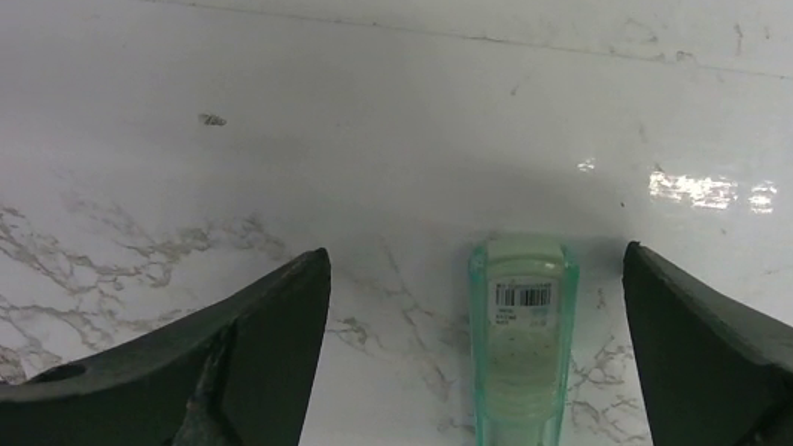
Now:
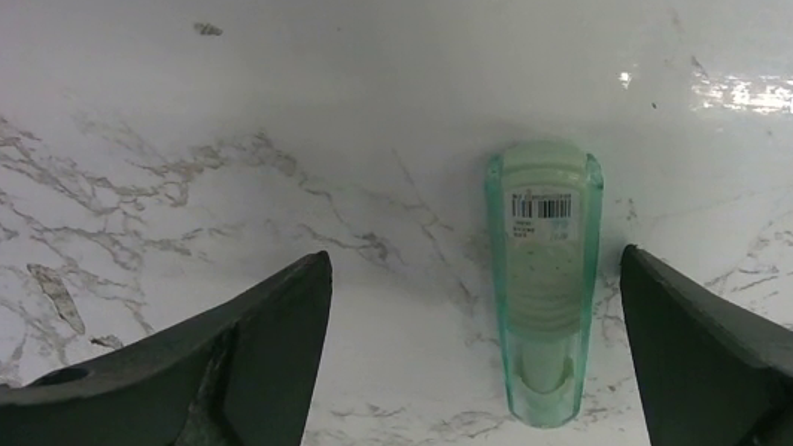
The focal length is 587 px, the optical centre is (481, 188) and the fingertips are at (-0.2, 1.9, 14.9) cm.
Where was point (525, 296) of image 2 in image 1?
[504, 381]
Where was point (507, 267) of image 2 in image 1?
[488, 353]
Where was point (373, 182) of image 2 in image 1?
[358, 268]
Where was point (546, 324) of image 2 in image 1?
[522, 409]
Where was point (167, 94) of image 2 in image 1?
[163, 178]
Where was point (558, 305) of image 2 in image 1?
[534, 390]
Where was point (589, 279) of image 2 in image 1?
[563, 365]
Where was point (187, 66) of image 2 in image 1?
[186, 152]
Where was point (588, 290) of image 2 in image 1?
[562, 375]
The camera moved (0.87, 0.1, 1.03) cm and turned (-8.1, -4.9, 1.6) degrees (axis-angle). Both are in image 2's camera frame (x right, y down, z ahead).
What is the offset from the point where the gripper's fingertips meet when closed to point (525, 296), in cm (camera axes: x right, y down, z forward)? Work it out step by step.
Match in image 1: (504, 381)
Lens distortion: small
With the camera's turn undone = (504, 381) rotated by (8.1, 4.9, -1.6) degrees = (557, 292)
Parallax in x = 557 − 525 = 32 px
Pixels from centre = 557 − 481 = 76 px
Depth = (focal length × move right − pixels from centre × move ahead) / parallax = (587 × 0.87 − 76 × 1.03) / 32 = (510.69 − 78.28) / 32 = 432.41 / 32 = 13.5 cm
Right of the camera = (x − centre x) × depth / focal length = (525 − 481) × 13.5 / 587 = 1.0 cm
Down from the camera = (y − centre y) × depth / focal length = (296 − 188) × 13.5 / 587 = 2.5 cm
From the fingertips = (right, down, depth) − fingertips = (1.0, 2.5, 13.5) − (-0.2, 1.9, 14.9) = (1.2, 0.6, -1.4) cm
Between the fingers? yes
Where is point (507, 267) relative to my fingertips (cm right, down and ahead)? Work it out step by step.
Match in image 1: (488, 353)
Lens distortion: small
With the camera's turn undone = (488, 353) rotated by (8.1, 4.9, -1.6) degrees = (541, 266)
Parallax in x = 541 − 507 = 34 px
Pixels from centre = 541 − 481 = 60 px
Depth = (focal length × move right − pixels from centre × move ahead) / parallax = (587 × 0.87 − 60 × 1.03) / 34 = (510.69 − 61.8) / 34 = 448.89 / 34 = 13.2 cm
Right of the camera = (x − centre x) × depth / focal length = (507 − 481) × 13.2 / 587 = 0.6 cm
Down from the camera = (y − centre y) × depth / focal length = (267 − 188) × 13.2 / 587 = 1.8 cm
From the fingertips = (right, down, depth) − fingertips = (0.6, 1.8, 13.2) − (-0.2, 1.9, 14.9) = (0.8, -0.1, -1.7) cm
Between the fingers? maybe
